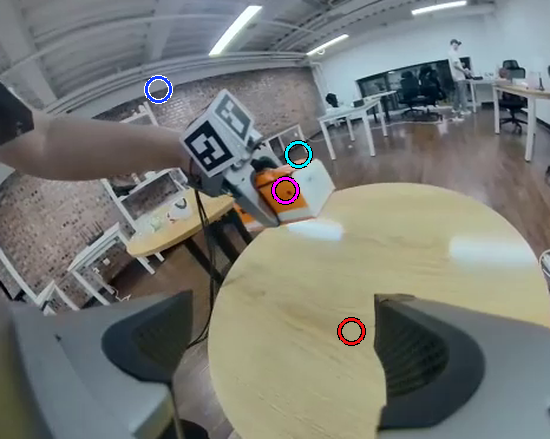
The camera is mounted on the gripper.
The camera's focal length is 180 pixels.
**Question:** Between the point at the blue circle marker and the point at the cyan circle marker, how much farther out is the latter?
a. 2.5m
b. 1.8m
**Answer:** b. 1.8m

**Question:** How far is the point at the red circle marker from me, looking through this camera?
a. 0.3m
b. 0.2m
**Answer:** b. 0.2m

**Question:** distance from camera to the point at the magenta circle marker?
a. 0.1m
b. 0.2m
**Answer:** b. 0.2m

